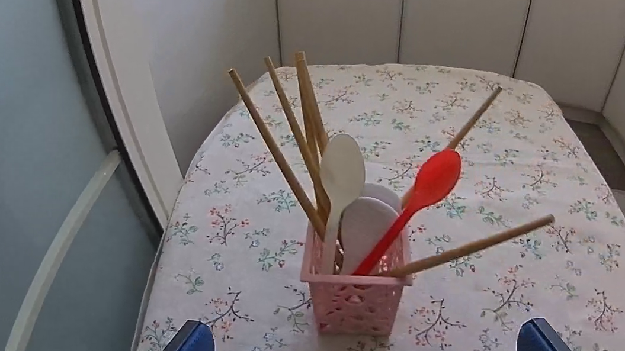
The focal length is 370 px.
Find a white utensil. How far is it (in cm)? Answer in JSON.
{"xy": [366, 219], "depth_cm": 27.3}
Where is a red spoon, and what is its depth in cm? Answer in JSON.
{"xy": [439, 174], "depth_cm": 24.3}
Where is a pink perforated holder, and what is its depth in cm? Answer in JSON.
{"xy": [346, 302], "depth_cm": 27.7}
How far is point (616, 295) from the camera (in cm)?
35.7
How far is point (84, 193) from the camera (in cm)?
25.9
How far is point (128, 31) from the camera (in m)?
0.266
